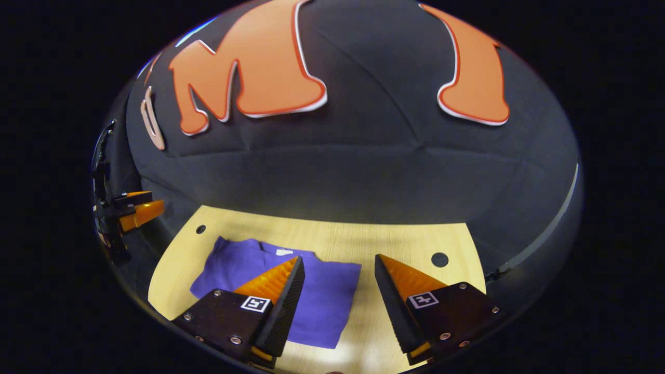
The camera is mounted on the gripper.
> what is distance of the garment at pixel (327, 291) to the camera
In centimetres, please.
About 30.6 centimeters from the camera.
> what is distance of the point at (442, 263) to the camera
In centimetres, please.
About 32.6 centimeters from the camera.
> what is distance of the point at (451, 139) to the camera
In centimetres, please.
About 21.3 centimeters from the camera.
